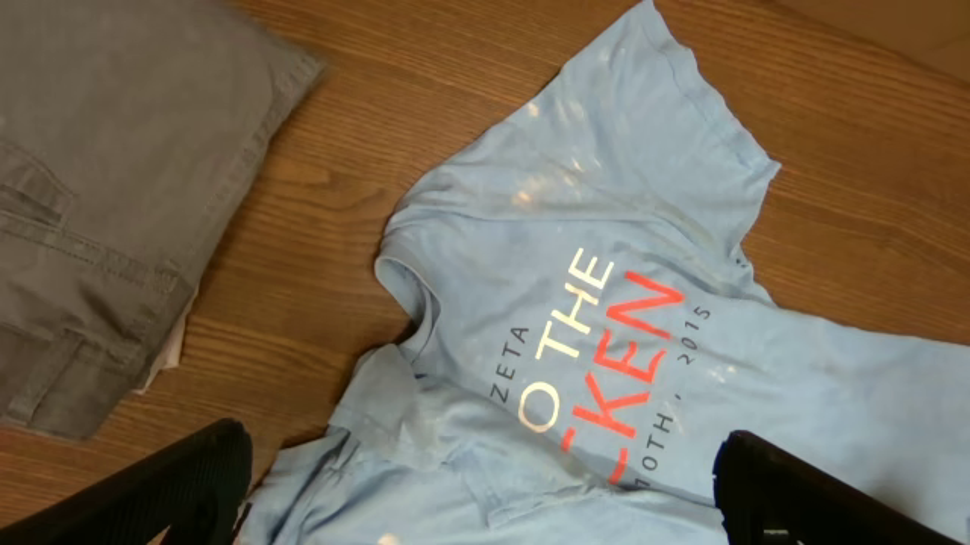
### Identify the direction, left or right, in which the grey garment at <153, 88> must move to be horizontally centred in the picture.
right

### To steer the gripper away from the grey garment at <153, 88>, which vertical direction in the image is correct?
down

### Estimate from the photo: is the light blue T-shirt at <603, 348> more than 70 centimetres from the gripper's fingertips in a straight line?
nope

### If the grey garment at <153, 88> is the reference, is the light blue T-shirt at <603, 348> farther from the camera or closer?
farther

